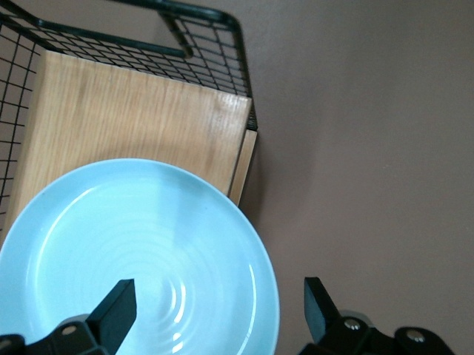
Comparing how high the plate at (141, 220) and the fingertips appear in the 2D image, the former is higher.
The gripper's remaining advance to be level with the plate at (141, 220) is 2.8 centimetres.
